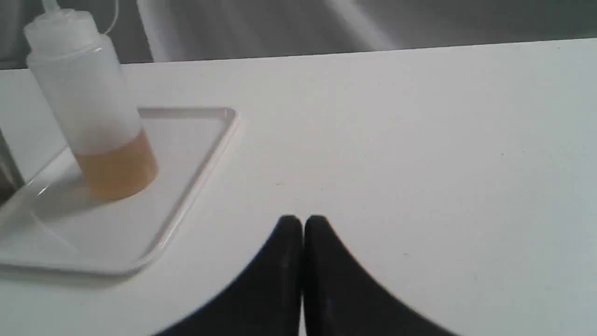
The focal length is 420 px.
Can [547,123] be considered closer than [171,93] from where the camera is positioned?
Yes

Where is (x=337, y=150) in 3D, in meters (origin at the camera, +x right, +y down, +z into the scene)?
(0.042, -0.009, 0.458)

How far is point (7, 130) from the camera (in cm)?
55.4

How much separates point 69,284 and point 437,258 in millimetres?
289

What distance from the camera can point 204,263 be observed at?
1.114 ft

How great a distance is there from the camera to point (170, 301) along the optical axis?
31.2 cm

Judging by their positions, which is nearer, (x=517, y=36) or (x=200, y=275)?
(x=200, y=275)

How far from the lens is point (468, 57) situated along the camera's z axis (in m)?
0.617

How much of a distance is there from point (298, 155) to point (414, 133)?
0.135 meters

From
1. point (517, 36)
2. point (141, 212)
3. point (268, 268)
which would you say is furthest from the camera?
point (517, 36)

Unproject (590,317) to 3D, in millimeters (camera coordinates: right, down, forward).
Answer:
(192, 106, 275)

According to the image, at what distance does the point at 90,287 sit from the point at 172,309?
7.4 cm

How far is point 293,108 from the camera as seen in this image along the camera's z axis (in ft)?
1.784

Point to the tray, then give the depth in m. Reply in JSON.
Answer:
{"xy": [186, 153], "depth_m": 0.475}

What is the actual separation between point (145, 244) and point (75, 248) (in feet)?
0.198

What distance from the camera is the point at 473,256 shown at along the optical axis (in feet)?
1.063

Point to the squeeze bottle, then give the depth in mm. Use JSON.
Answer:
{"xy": [90, 107], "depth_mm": 368}

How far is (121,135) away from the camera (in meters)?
0.392

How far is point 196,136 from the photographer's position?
1.654 feet
